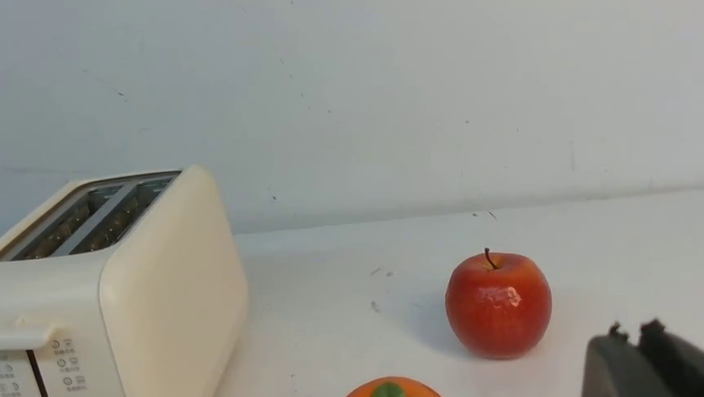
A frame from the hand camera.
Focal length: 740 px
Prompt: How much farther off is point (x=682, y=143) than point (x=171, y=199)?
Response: 9.4 inches.

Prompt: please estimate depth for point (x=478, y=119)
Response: It's roughly 31.7 inches from the lens.

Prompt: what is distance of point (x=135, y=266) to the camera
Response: About 18.1 inches from the camera.

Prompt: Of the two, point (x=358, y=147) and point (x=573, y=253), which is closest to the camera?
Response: The closer one is point (x=573, y=253).

